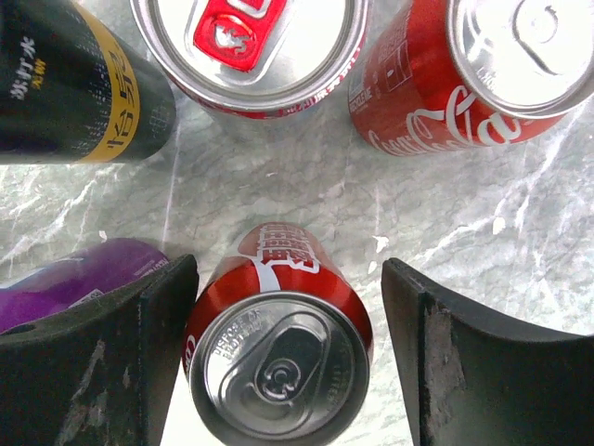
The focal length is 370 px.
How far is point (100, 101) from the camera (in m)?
0.110
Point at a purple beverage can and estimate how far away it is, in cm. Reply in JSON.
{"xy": [89, 273], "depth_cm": 14.6}
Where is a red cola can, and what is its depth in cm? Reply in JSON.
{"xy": [279, 336], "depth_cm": 10.3}
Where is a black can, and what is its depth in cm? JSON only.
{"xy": [83, 99], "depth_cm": 10.2}
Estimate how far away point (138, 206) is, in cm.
20.9
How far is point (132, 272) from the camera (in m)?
0.163
